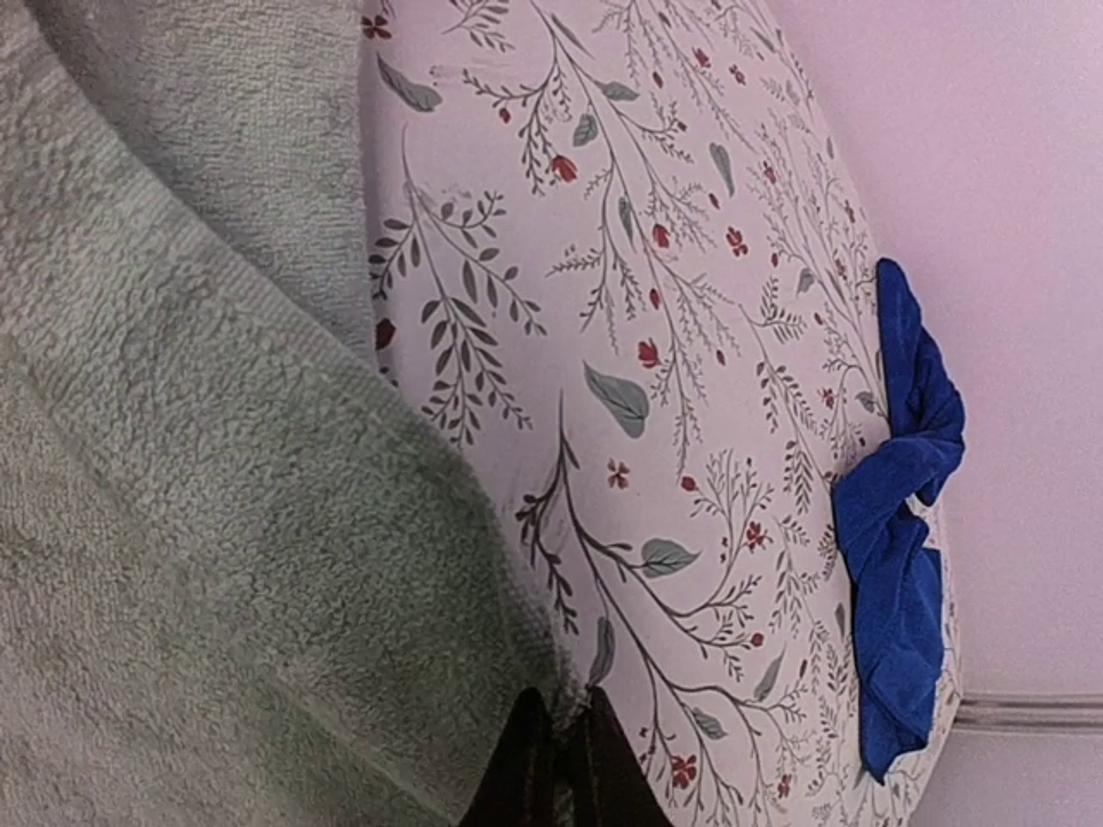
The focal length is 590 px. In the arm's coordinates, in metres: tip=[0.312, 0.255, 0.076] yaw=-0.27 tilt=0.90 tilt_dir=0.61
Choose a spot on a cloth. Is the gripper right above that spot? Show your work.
Cloth: pixel (269, 621)
Spot straight below the gripper: (436, 663)
Offset right in the image ≈ -0.038 m
Offset up in the image ≈ 0.011 m
Image right, in the arm's axes = (cos(yaw), sin(yaw)) = (cos(-0.27), sin(-0.27)) = (0.964, -0.267)
Image up, in the arm's axes = (-sin(yaw), cos(yaw)) = (0.267, 0.964)
Move = offset right · image right + offset up · image up = -0.038 · (0.964, -0.267) + 0.011 · (0.267, 0.964) = (-0.034, 0.021) m
Target = tip + move = (0.312, 0.255) + (-0.034, 0.021) = (0.278, 0.276) m
Length of the move = √((-0.034)² + 0.021²) = 0.040 m
Lined up (within 0.02 m)? 0.040 ≥ 0.02, so no
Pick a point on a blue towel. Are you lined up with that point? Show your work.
Blue towel: pixel (893, 572)
Spot straight below the gripper: (436, 663)
Offset right in the image ≈ 0.261 m
Offset up in the image ≈ -0.002 m
Image right, in the arm's axes = (cos(yaw), sin(yaw)) = (cos(-0.27), sin(-0.27)) = (0.964, -0.267)
Image up, in the arm's axes = (-sin(yaw), cos(yaw)) = (0.267, 0.964)
Move = offset right · image right + offset up · image up = 0.261 · (0.964, -0.267) + (-0.002) · (0.267, 0.964) = (0.251, -0.072) m
Target = tip + move = (0.312, 0.255) + (0.251, -0.072) = (0.563, 0.183) m
Length of the move = √(0.251² + (-0.072)²) = 0.261 m
Lined up (within 0.02 m)? 0.261 ≥ 0.02, so no
